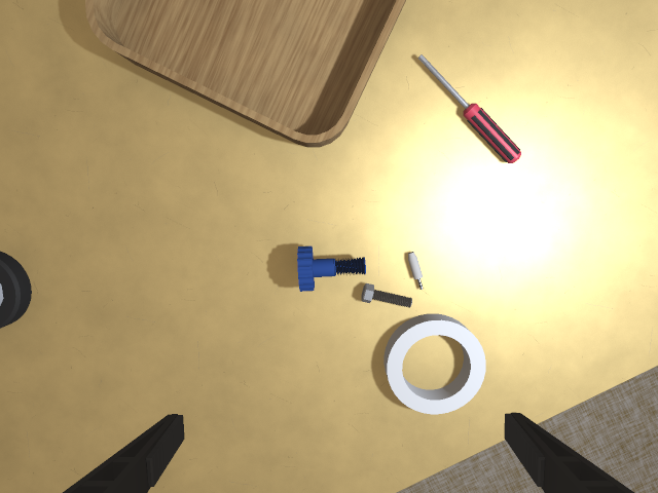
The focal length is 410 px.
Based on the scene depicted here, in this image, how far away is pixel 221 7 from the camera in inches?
16.60

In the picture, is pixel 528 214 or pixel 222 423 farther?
pixel 222 423

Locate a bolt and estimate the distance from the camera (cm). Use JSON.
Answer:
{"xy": [323, 267], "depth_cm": 42.9}

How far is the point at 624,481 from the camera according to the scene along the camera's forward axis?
1.404 m

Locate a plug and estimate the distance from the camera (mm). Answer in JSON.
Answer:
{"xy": [415, 268], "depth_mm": 453}

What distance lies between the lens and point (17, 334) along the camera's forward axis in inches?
18.53

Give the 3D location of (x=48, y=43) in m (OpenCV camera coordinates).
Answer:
(-0.291, -0.211, 0.428)

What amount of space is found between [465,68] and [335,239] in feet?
0.747

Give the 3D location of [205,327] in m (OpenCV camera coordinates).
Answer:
(-0.142, 0.092, 0.471)

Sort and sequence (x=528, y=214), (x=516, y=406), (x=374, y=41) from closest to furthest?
(x=374, y=41) → (x=528, y=214) → (x=516, y=406)

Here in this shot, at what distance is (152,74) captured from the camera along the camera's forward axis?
1.421 feet

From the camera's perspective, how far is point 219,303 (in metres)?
0.467

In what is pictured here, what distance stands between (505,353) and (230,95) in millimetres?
422

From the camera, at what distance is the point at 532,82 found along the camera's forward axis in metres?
0.437

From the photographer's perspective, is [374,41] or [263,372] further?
[263,372]

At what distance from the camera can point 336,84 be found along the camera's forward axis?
433mm

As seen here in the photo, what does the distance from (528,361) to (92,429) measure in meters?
0.520

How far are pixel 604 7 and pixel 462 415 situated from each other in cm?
47.1

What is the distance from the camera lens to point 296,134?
0.398 meters

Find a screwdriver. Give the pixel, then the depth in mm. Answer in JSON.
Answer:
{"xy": [481, 121], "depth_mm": 425}
